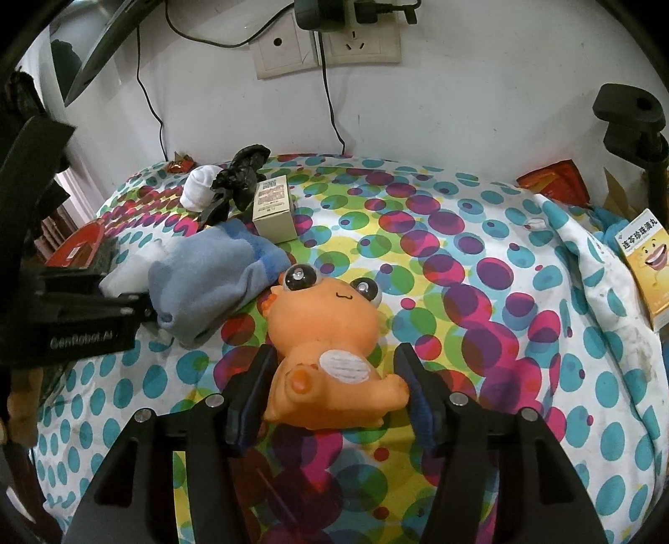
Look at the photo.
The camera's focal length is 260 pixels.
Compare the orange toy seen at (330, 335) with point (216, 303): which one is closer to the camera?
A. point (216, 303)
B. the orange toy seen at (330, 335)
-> B
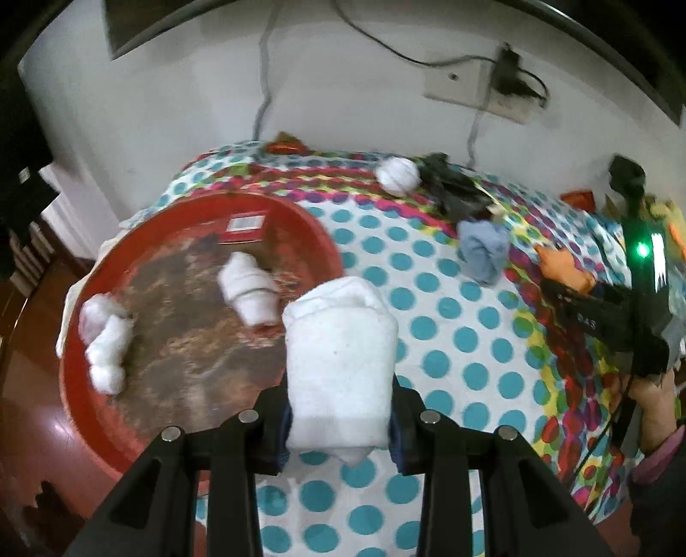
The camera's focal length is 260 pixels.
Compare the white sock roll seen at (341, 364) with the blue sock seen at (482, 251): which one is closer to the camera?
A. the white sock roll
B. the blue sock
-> A
